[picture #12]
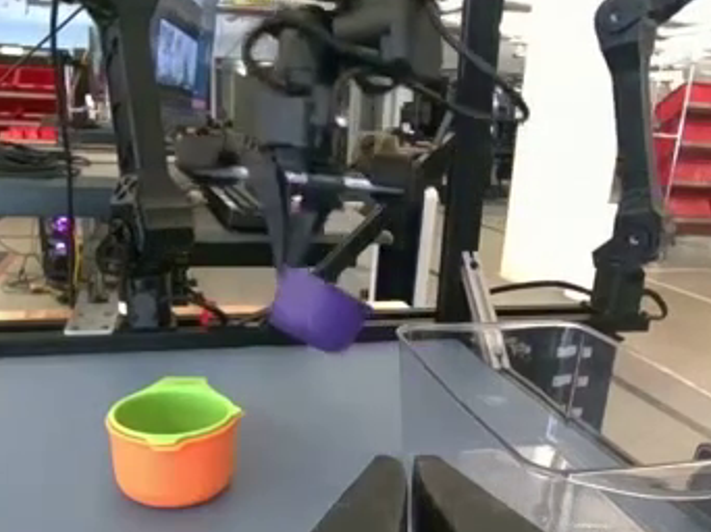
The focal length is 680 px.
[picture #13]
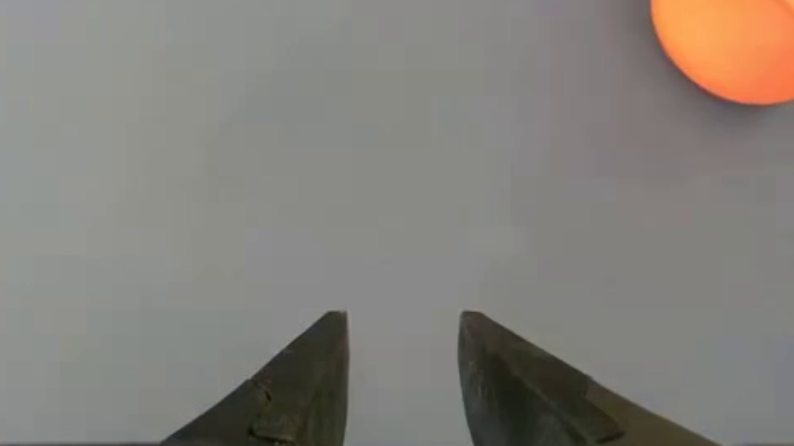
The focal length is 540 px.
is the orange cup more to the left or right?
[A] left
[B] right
[B]
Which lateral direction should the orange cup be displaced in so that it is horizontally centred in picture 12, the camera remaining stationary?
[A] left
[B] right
[B]
